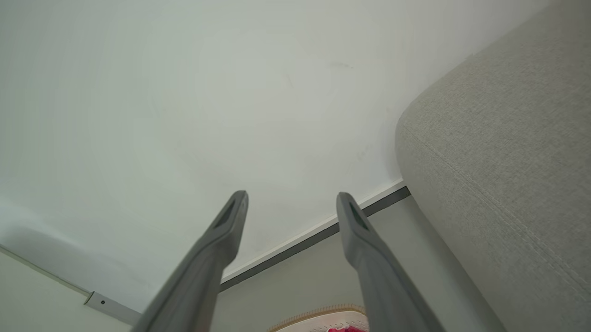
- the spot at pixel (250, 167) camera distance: 627mm.
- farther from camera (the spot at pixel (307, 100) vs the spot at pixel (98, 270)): The spot at pixel (98, 270).
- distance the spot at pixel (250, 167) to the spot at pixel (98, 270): 818mm.
